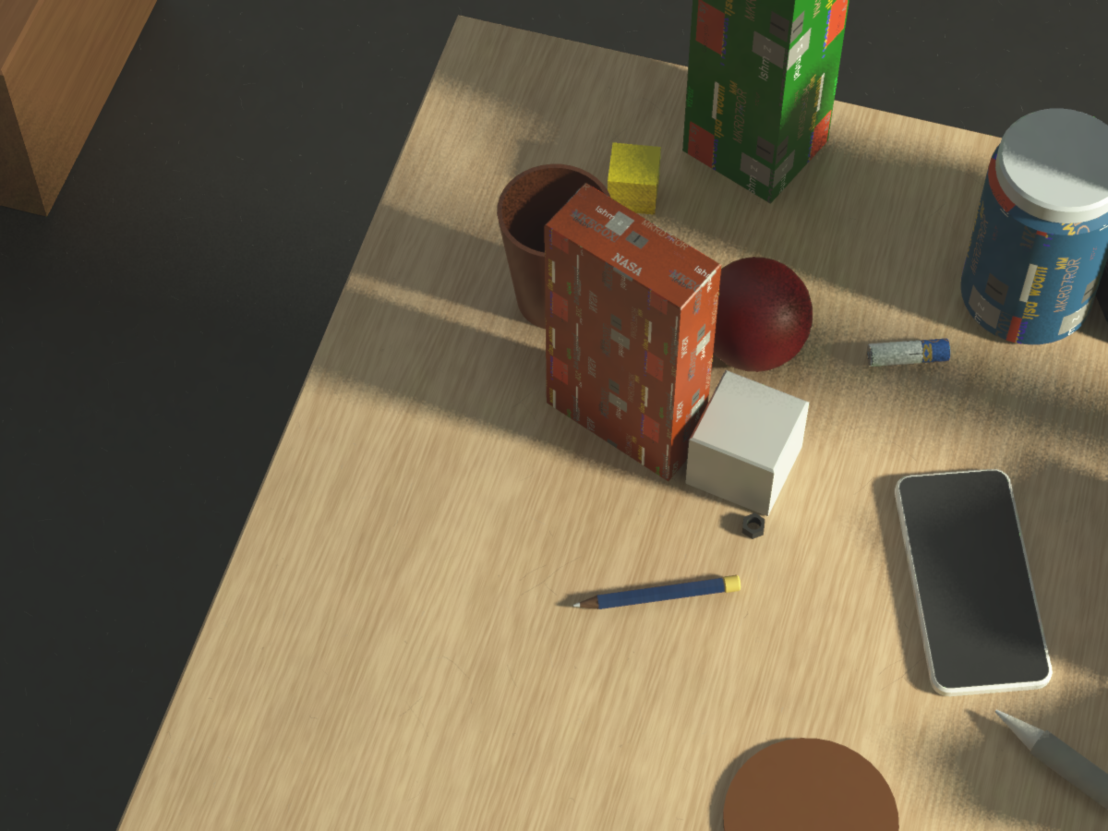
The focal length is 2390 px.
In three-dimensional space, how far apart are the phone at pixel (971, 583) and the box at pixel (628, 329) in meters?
0.26m.

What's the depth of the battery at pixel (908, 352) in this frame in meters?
1.48m.

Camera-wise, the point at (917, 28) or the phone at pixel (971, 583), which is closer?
The phone at pixel (971, 583).

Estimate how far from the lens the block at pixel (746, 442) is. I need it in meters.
1.40m.

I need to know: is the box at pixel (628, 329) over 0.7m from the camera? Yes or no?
Yes.

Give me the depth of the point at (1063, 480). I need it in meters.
1.45m.

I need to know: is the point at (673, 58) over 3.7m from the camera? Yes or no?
No.

